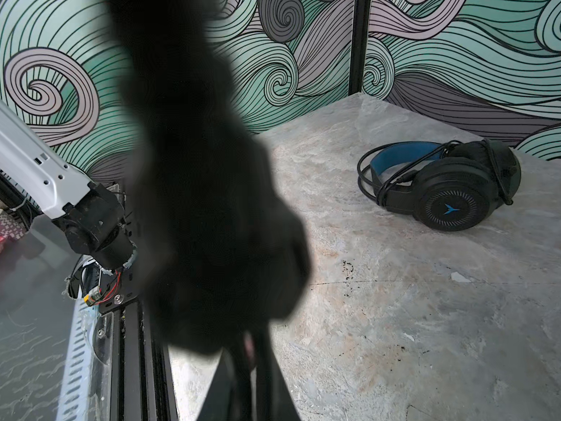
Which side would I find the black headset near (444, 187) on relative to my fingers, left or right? Should be right.
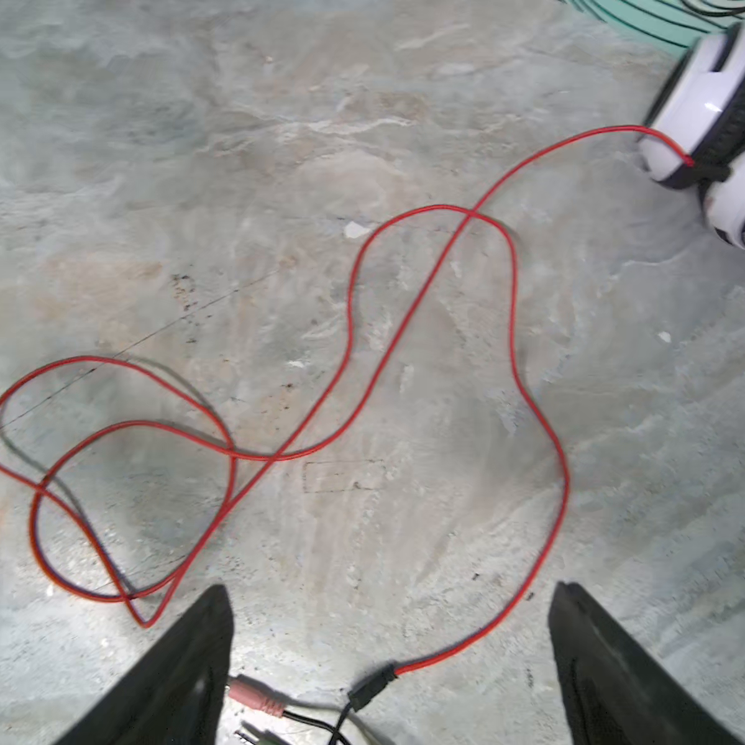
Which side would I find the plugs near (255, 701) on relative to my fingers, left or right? Should be left.
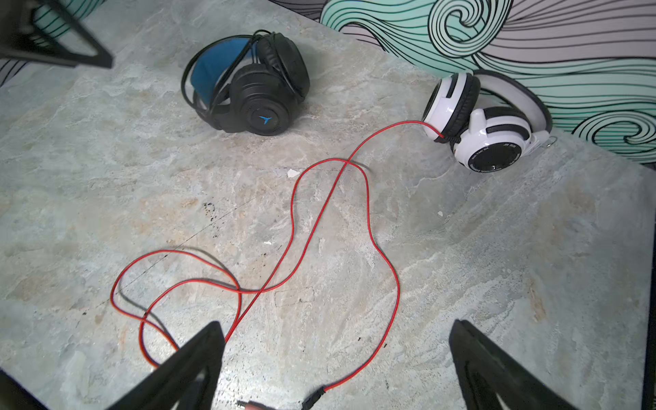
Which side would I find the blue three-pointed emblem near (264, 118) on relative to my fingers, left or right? Should be left.
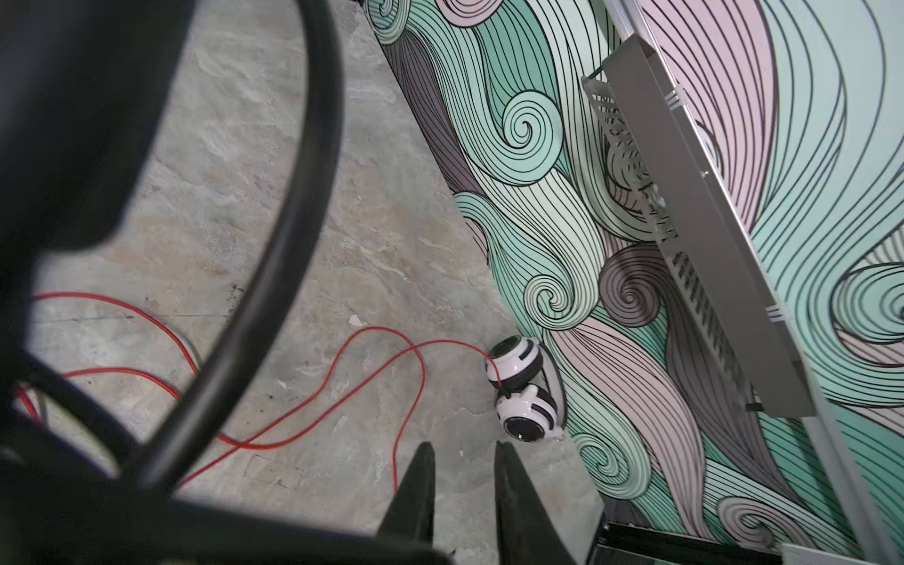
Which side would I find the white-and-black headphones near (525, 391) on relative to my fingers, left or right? Should be right.
